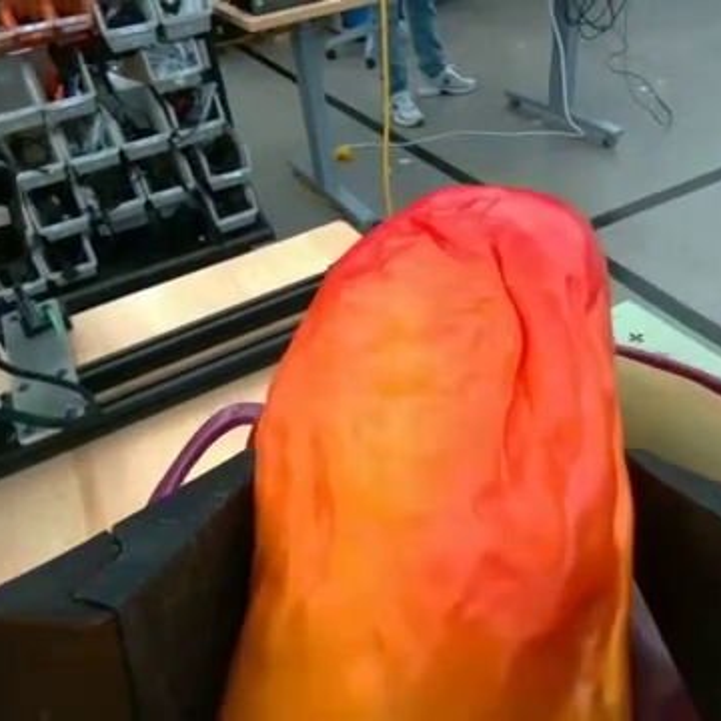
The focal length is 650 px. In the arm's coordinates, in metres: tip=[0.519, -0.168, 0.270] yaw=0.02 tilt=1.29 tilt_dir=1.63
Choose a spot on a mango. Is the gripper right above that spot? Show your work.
Mango: pixel (445, 481)
Spot straight below the gripper: (439, 472)
Gap right in the picture ≈ 0.001 m
Gap up in the picture ≈ -0.020 m
Picture right, in the arm's axes = (cos(yaw), sin(yaw)) = (cos(0.02), sin(0.02)) = (1.000, 0.020)
Picture up, in the arm's axes = (-sin(yaw), cos(yaw)) = (-0.020, 1.000)
Move = gap right × picture right + gap up × picture up = 0.001 × (1.000, 0.020) + (-0.020) × (-0.020, 1.000) = (0.001, -0.020) m
New position = tip + move = (0.519, -0.168) + (0.001, -0.020) = (0.520, -0.188) m
Length of the move = √(0.001² + (-0.020)²) = 0.02002 m
Lined up (within 0.02 m)? 0.02002 ≥ 0.02, so no
